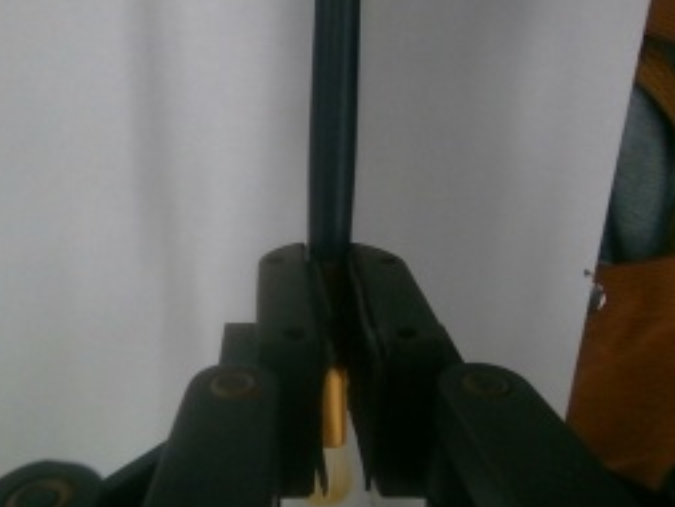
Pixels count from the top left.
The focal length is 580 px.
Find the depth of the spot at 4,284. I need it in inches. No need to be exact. 5 inches.
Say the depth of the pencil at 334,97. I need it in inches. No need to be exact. 4 inches.
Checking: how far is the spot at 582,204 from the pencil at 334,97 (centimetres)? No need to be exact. 10 centimetres.
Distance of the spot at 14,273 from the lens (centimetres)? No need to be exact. 14 centimetres.
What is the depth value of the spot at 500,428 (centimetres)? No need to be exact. 7 centimetres.
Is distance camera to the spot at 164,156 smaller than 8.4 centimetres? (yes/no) No.
